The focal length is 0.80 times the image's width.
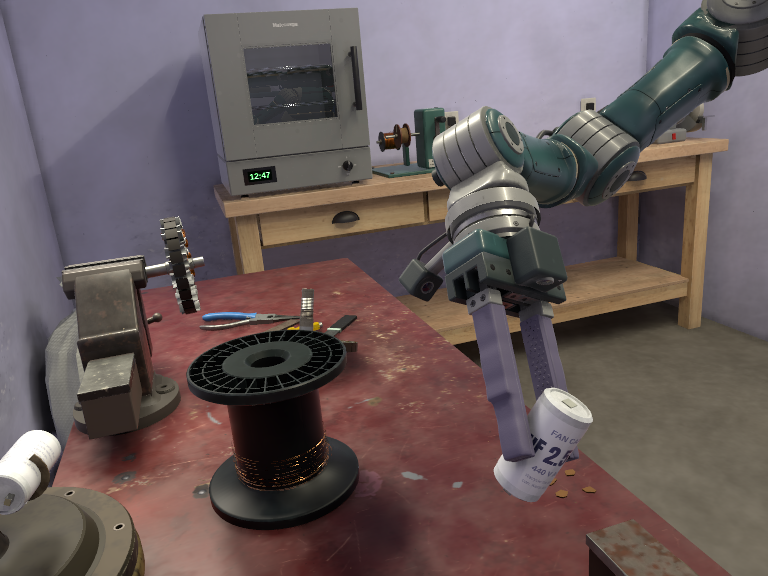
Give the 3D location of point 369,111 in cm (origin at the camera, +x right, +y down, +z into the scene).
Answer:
(-6.4, -77.6, 271.2)

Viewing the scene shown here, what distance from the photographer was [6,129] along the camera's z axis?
201.0 centimetres

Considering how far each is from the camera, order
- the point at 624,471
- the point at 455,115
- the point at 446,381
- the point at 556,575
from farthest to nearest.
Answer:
the point at 455,115 → the point at 624,471 → the point at 446,381 → the point at 556,575

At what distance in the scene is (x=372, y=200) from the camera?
2247 mm

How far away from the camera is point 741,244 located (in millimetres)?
2722

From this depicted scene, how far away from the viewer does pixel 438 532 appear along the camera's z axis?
571 mm

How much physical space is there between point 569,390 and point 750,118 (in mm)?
1380

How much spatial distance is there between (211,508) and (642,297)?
252.4cm

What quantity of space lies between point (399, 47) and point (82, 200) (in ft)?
4.800

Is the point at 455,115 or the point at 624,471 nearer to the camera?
the point at 624,471

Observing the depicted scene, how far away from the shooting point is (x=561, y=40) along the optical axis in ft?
9.538

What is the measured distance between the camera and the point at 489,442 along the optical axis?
709mm

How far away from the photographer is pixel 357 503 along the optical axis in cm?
62.2

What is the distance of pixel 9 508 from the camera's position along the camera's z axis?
0.444 meters

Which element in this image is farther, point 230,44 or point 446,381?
point 230,44

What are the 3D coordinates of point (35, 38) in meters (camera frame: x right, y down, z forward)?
(-1.279, -0.915, 2.263)

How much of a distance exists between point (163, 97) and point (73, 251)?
717 millimetres

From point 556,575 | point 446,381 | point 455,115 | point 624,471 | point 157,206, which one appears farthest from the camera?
point 455,115

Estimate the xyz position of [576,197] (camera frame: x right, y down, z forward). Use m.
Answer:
(0.198, -0.093, 0.634)

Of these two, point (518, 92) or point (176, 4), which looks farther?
point (518, 92)

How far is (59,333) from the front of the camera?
1798 mm

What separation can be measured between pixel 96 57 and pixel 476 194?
2369 mm

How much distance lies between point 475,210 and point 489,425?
386 millimetres
